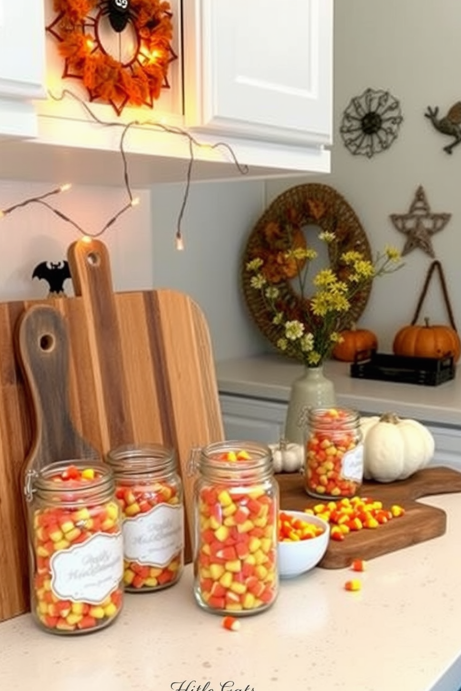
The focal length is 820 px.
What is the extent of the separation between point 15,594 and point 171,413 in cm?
35

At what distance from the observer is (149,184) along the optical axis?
1542 mm

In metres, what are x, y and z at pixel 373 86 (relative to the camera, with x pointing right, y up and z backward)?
(0.50, 0.90, -2.86)

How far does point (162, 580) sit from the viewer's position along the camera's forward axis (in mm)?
1049

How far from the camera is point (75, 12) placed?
0.96 metres

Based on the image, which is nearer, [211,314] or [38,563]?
[38,563]

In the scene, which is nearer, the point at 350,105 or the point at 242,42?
the point at 242,42

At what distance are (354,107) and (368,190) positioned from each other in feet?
0.98

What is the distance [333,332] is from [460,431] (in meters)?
0.59

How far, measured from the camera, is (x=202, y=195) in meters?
2.80

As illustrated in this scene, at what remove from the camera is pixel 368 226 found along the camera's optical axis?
2.91 metres

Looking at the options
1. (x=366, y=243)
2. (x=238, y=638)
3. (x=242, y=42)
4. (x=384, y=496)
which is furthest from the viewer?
(x=366, y=243)

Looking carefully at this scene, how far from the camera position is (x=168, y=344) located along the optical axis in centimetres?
123

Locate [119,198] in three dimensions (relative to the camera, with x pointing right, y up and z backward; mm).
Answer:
(-197, 262, -1457)

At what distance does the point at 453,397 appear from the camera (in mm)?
2257

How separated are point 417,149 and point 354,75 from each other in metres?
0.37

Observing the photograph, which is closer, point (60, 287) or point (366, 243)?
point (60, 287)

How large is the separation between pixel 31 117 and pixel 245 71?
0.36m

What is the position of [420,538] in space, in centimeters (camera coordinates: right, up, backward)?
(28, -29, -121)

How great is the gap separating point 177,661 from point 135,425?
38 cm

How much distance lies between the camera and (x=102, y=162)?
111 centimetres

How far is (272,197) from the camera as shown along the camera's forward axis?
308 cm

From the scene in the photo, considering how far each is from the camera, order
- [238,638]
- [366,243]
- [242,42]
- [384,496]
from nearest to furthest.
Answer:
[238,638]
[242,42]
[384,496]
[366,243]
